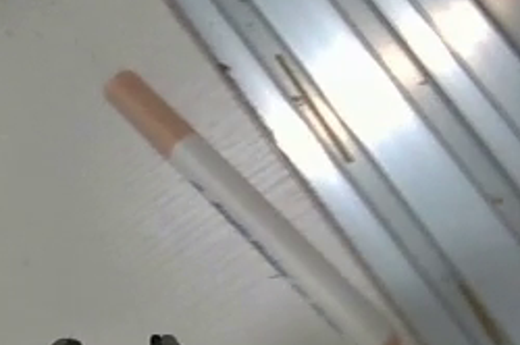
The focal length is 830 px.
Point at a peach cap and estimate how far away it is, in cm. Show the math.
Location: (146, 113)
Endpoints: (113, 77), (178, 142)
Size in pixels = sqrt((178 - 113)**2 + (142 - 77)**2) = 92 px
Actual size ~ 3.0 cm
Distance = focal length * actual size / size in pixels = 830 * 3.0 / 92 = 27.1 cm
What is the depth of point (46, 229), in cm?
28.0
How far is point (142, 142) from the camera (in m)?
0.270
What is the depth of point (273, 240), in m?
0.260
